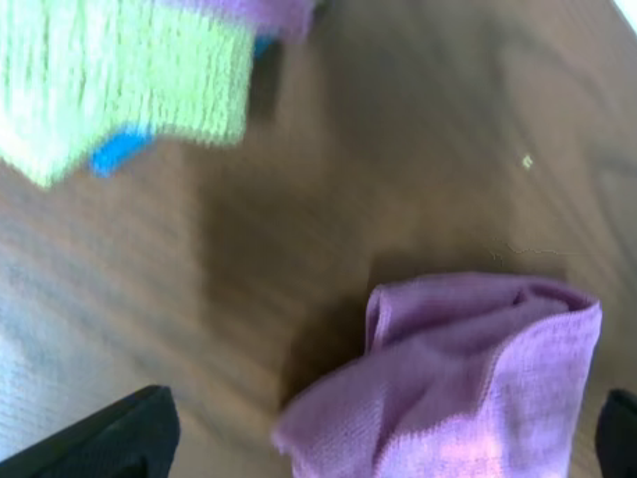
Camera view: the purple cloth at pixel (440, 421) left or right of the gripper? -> right
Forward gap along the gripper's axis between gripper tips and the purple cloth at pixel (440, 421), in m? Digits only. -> 0.071
